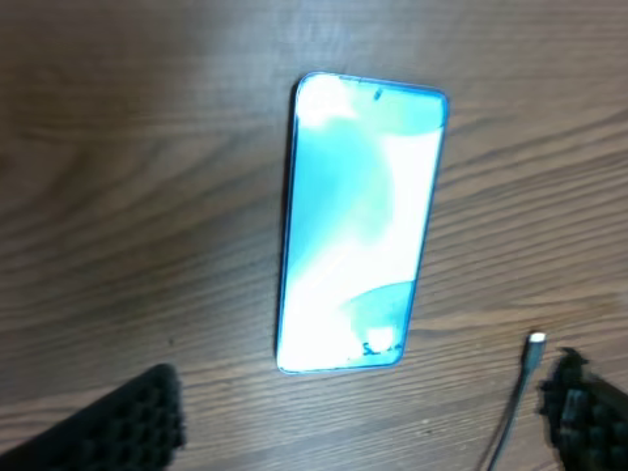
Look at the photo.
The distance separating the surface at 601,289 and the surface at 559,378 is roughly 9.7 inches.
In this photo, of the surface at 603,326 and the surface at 213,123, the more distant one is the surface at 603,326.
Of the surface at 539,87 and the surface at 601,289, the shallower in depth is the surface at 539,87.
The distance of the surface at 454,419 from the surface at 603,326 is about 5.1 inches.
The estimated depth of the surface at 276,274 from the camera is 8.9 inches.
